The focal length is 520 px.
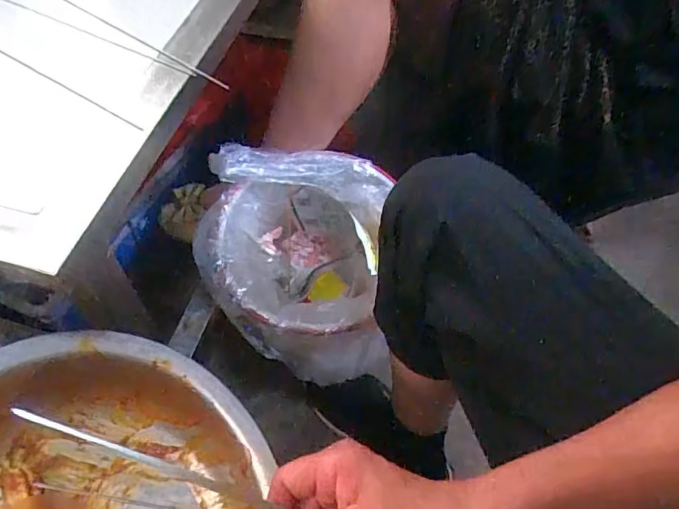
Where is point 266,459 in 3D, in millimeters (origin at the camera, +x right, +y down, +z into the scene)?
(-58, 159, 404)

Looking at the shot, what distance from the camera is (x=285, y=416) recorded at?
0.756m

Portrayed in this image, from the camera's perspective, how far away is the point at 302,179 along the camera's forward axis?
65.1cm

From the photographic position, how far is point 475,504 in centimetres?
30.6

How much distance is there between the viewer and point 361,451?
1.069ft

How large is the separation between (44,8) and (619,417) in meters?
0.567

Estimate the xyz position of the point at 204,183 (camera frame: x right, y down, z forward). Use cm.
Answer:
(-20.3, -10.6, 76.7)

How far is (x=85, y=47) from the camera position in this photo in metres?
0.431

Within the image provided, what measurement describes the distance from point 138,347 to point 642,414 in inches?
14.73

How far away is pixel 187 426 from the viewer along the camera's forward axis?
478mm

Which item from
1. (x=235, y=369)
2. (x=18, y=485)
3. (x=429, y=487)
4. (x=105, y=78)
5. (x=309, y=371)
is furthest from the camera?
(x=235, y=369)

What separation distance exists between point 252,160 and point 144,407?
0.999 ft

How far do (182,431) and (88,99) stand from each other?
0.304 metres

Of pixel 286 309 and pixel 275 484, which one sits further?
pixel 286 309

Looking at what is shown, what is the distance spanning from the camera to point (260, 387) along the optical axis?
29.46 inches

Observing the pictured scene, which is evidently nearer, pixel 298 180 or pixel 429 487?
pixel 429 487

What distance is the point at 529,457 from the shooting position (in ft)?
1.072

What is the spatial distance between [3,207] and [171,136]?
0.404 m

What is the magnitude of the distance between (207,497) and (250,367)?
0.276 metres

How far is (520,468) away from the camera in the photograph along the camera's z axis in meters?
0.320

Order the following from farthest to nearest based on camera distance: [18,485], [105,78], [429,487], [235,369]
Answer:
[235,369], [18,485], [105,78], [429,487]

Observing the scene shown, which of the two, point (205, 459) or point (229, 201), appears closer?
point (205, 459)

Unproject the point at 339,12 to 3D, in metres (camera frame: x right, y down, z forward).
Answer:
(-0.001, -0.261, 0.568)
